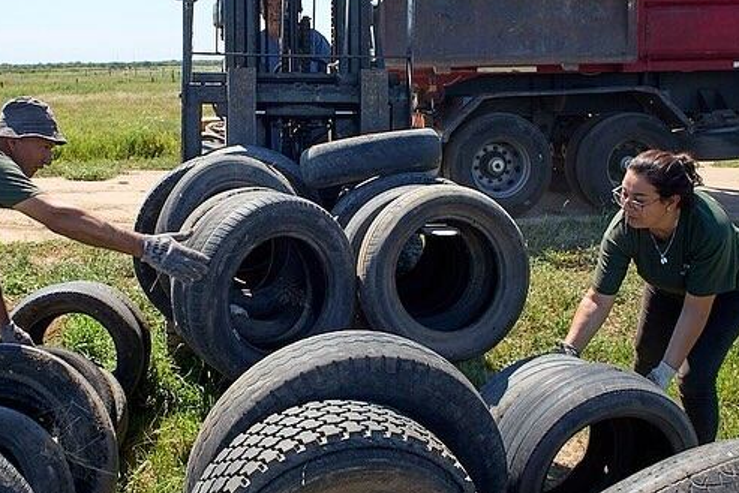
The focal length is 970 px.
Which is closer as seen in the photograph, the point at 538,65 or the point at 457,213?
the point at 457,213

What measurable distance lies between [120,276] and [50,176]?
855 cm

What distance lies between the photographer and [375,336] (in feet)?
12.0

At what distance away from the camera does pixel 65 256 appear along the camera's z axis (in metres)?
9.48

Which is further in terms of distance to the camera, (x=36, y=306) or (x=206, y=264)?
(x=36, y=306)

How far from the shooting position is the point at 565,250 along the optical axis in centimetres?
944

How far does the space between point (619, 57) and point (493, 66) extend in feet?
4.73

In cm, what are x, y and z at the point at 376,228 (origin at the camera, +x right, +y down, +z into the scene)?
(4, -11, 572)

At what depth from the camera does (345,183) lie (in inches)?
264

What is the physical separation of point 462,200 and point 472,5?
5.63 m

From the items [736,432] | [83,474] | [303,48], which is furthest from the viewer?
[303,48]

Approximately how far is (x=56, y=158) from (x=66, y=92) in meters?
44.5

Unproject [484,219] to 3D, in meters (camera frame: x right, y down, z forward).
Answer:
(0.69, -0.17, 5.92)

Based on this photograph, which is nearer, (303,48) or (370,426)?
(370,426)

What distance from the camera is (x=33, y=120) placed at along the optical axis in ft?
13.6

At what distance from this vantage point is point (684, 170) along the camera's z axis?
4103 millimetres

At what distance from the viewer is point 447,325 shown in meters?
6.06

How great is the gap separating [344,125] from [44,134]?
4314mm

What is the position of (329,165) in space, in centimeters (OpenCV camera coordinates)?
(-28, -55, 658)

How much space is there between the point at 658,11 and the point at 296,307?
7.29 metres

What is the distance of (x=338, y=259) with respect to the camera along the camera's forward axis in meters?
5.42

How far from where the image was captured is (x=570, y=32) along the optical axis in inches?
437

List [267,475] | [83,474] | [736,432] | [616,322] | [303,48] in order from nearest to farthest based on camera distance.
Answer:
1. [267,475]
2. [83,474]
3. [736,432]
4. [616,322]
5. [303,48]
